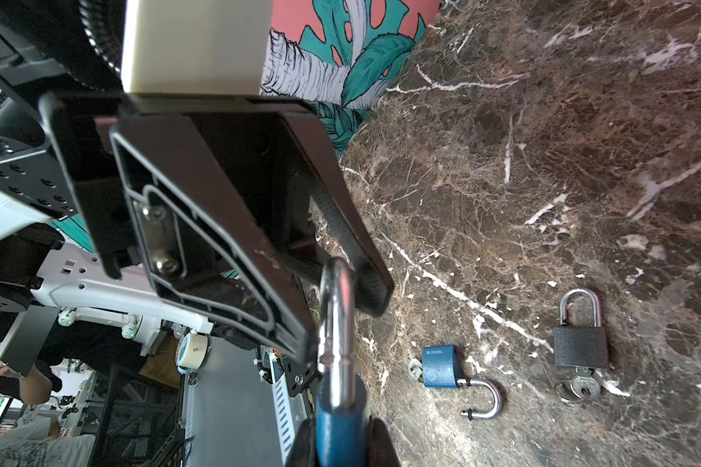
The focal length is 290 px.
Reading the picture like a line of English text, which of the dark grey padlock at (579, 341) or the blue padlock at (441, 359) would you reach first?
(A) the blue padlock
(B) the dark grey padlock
A
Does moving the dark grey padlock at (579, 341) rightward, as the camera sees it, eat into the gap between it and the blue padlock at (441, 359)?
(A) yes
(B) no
B
